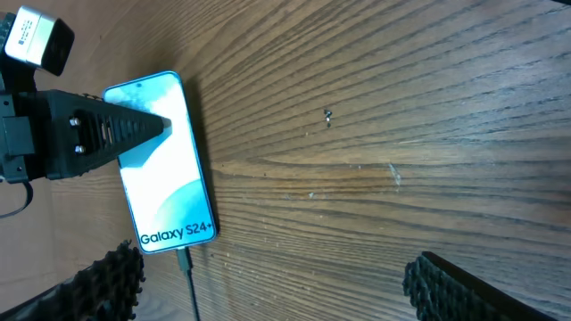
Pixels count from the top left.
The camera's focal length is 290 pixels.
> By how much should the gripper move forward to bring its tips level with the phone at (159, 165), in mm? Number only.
165
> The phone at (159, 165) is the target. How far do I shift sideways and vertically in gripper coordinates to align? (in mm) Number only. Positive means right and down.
-114, 44
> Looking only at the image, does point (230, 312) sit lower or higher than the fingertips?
lower
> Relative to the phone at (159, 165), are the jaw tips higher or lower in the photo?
lower
